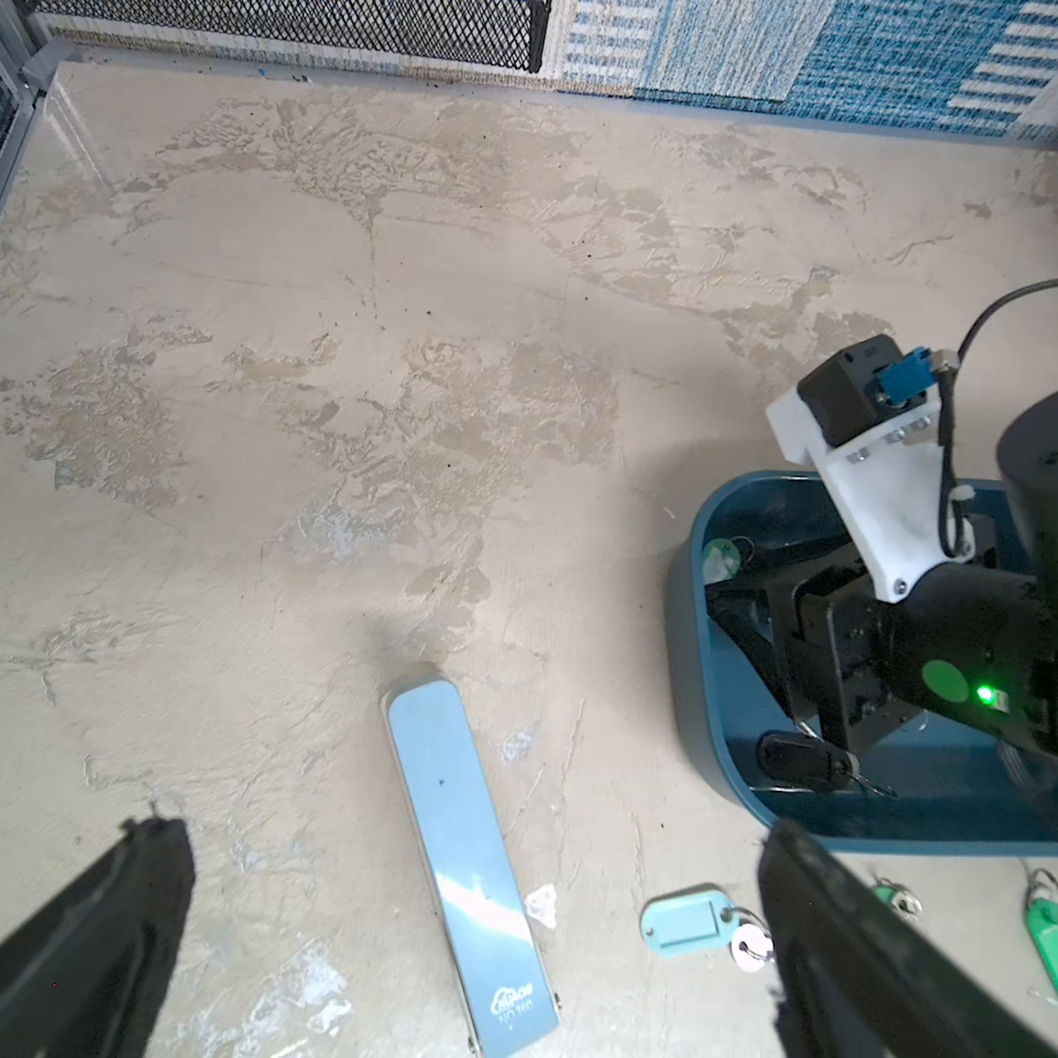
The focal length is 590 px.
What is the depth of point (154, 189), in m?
0.42
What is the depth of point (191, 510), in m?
0.34
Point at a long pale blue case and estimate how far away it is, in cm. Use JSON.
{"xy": [510, 1001], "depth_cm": 23.2}
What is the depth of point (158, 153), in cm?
43.6
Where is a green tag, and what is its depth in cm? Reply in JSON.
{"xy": [1050, 923], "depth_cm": 30.3}
